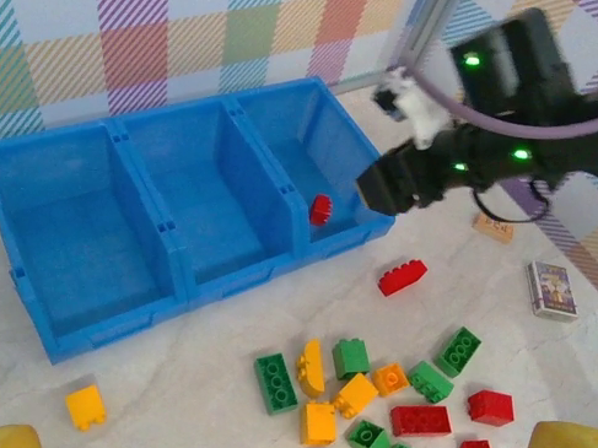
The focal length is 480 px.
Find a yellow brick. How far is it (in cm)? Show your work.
Position in the image: (357, 393)
Opposite edges: (340, 410), (370, 380)
Size in the image = √((370 − 340)² + (410 − 380)²) = 42 px
Actual size ≈ 4.9 cm
Distance = focal length × actual size ÷ size in the image = 480 × 4.9 ÷ 42 = 56.0 cm
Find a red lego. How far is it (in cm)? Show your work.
Position in the image: (410, 419)
Opposite edges: (392, 420), (448, 420)
Size in the image = 448 − 392 = 56 px
Actual size ≈ 6.7 cm
Distance = focal length × actual size ÷ size in the image = 480 × 6.7 ÷ 56 = 57.4 cm
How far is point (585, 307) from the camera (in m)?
0.735
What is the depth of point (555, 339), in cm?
69.1
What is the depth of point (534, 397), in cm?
63.3
